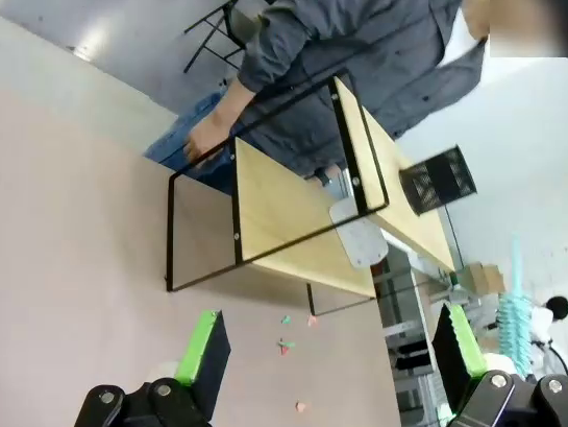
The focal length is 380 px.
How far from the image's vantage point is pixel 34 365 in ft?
1.13

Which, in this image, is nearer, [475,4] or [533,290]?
[475,4]

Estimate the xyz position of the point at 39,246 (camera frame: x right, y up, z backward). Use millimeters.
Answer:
(-308, -42, -406)

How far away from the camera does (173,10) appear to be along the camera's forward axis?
2323mm

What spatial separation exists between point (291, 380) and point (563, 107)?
270.5cm

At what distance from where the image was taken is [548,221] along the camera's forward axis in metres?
2.84

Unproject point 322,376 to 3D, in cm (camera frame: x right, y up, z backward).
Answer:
(8.4, -36.1, -78.5)

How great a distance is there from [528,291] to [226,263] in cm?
322.0

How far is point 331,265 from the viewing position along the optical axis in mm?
655

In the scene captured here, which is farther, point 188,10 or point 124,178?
point 188,10

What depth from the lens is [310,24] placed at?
58.8 centimetres

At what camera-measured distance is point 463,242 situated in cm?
336.0

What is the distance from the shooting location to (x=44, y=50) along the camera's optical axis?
54.27 inches

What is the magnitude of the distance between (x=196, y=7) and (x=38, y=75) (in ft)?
5.40

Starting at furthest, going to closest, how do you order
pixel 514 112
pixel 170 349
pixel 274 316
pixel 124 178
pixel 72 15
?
pixel 514 112 > pixel 72 15 > pixel 274 316 > pixel 124 178 > pixel 170 349

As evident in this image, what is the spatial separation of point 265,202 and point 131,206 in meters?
0.21

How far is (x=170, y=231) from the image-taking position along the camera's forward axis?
59.8 centimetres

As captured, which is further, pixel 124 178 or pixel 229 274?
pixel 229 274

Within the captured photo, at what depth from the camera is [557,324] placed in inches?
102.83

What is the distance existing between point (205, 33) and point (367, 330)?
7.800ft

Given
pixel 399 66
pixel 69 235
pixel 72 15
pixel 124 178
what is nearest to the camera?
pixel 69 235

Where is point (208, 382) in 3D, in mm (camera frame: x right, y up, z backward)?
(-24, -52, -108)

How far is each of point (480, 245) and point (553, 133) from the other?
1286 mm
